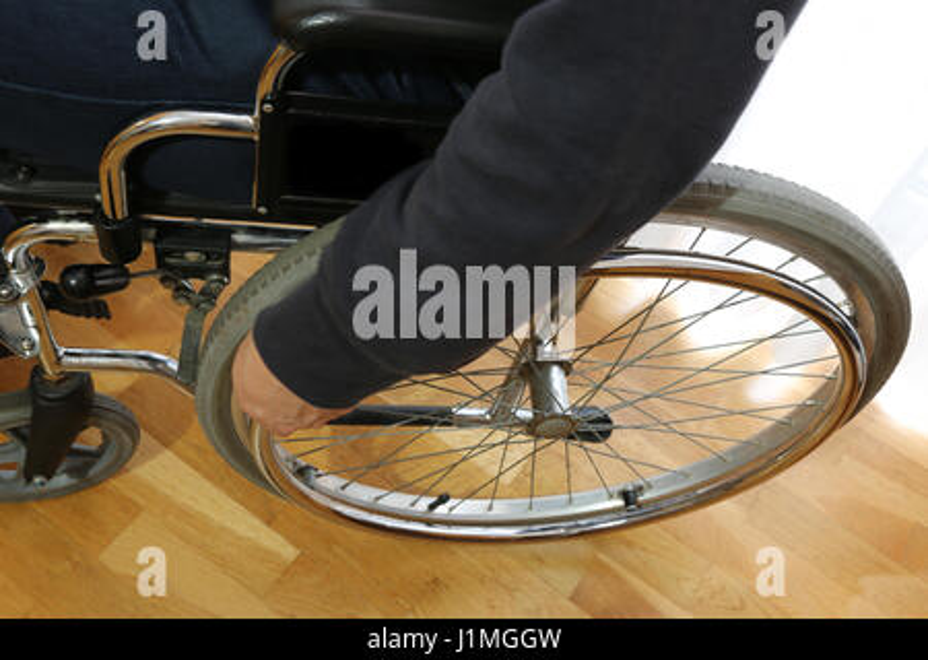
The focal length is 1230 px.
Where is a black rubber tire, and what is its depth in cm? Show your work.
Pixel: (704, 196)
Edges: (203, 351), (877, 240)
Size in pixels = √((877 − 203)² + (351 − 240)²) = 683 px
Actual size ≈ 49.5 cm
Depth = focal length × actual size ÷ size in pixels = 1230 × 49.5 ÷ 683 = 89.1 cm
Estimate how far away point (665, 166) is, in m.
0.687
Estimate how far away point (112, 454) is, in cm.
119.6
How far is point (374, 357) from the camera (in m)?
0.769
